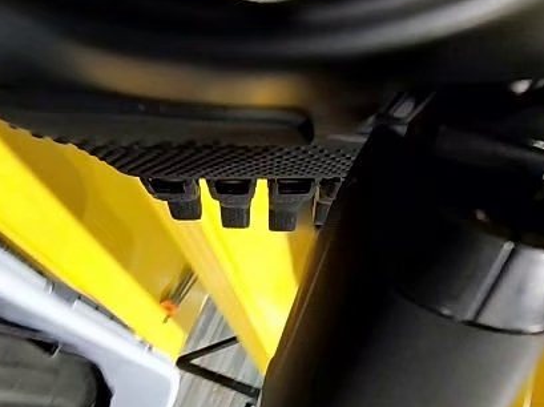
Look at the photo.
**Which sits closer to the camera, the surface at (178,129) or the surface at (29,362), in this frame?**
The surface at (178,129)

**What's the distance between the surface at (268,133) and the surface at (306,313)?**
Approximately 0.031 m

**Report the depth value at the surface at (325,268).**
Approximately 0.067 m

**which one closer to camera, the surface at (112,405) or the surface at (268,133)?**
The surface at (268,133)

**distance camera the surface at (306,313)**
Approximately 0.070 m

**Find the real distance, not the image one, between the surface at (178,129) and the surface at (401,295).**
Approximately 0.042 m

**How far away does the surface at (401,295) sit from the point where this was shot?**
Approximately 0.057 m

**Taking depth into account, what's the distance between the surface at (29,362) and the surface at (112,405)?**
Approximately 0.183 m

